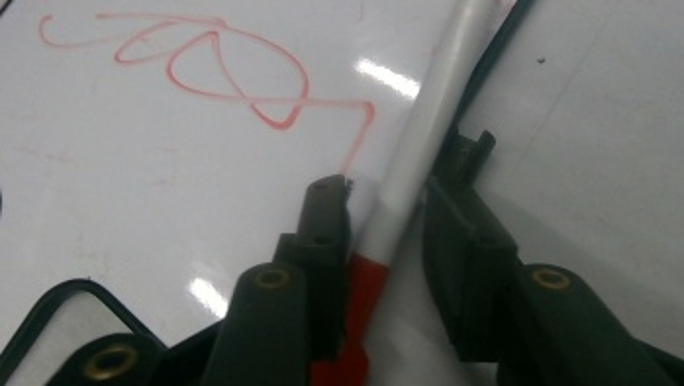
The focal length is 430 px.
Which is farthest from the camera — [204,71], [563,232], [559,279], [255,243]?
[204,71]

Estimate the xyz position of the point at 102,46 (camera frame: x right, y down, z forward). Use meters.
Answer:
(-0.092, -0.056, 0.165)

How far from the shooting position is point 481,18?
0.10 m

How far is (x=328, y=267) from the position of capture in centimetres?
7.2

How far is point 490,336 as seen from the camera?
0.07 meters

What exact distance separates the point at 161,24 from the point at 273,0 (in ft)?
0.15

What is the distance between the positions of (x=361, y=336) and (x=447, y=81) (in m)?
0.06

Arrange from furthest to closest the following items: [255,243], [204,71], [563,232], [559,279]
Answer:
1. [204,71]
2. [255,243]
3. [563,232]
4. [559,279]

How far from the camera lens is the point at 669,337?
8.6cm

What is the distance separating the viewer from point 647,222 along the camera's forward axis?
0.09 metres

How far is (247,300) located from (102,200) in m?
0.10

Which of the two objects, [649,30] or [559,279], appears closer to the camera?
[559,279]

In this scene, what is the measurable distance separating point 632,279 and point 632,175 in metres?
0.02

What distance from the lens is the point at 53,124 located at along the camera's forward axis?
161mm

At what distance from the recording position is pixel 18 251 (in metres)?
0.15

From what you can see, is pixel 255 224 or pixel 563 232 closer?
pixel 563 232

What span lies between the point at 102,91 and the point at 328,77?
0.290ft

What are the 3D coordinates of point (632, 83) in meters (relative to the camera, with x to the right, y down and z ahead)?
(0.072, -0.027, 0.104)

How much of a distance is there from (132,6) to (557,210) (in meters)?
0.17

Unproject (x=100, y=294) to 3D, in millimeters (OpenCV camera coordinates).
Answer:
(-74, 31, 131)

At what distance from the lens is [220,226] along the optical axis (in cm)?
12.6

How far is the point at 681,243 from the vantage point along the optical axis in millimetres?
91

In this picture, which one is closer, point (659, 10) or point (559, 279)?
point (559, 279)
